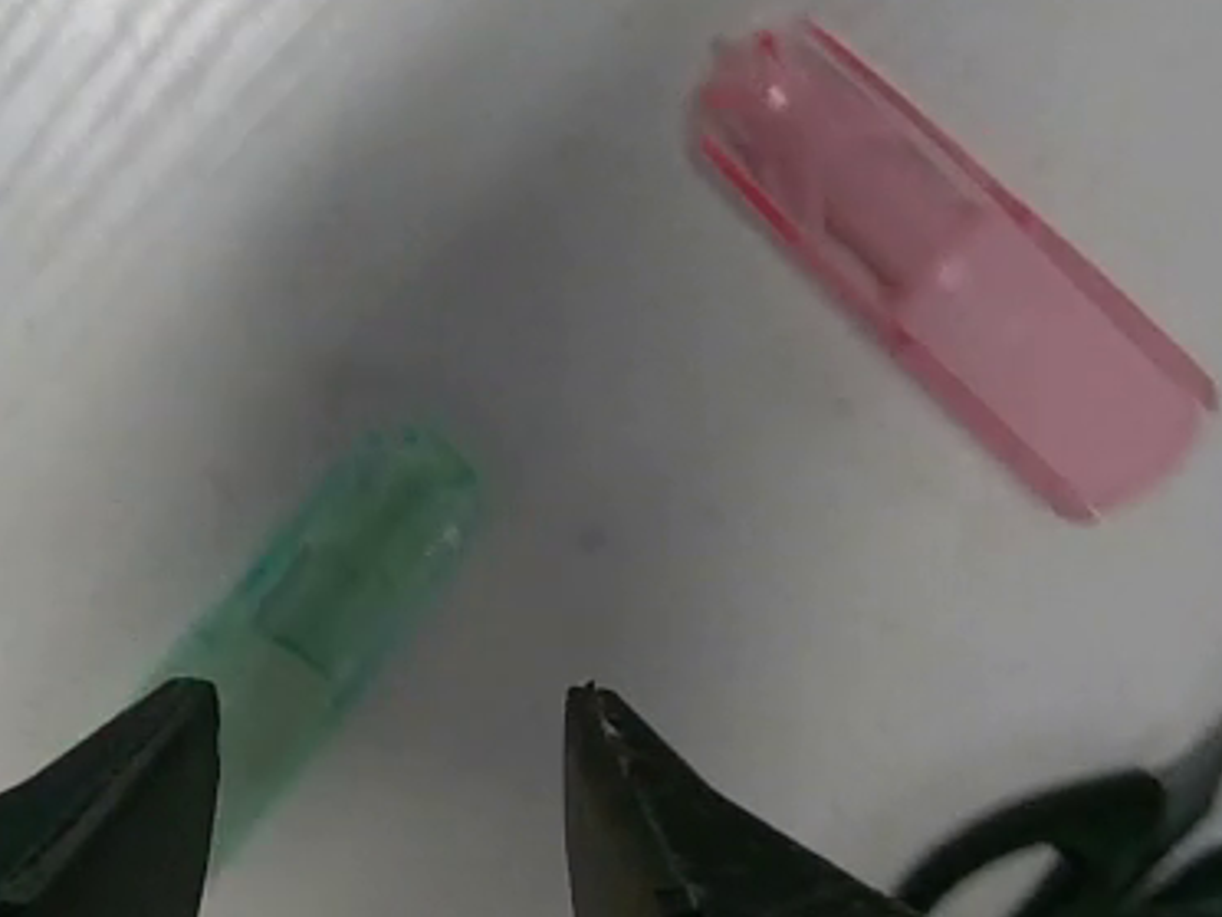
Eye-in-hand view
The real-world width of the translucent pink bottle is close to 25 millimetres.
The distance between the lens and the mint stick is 196 millimetres.
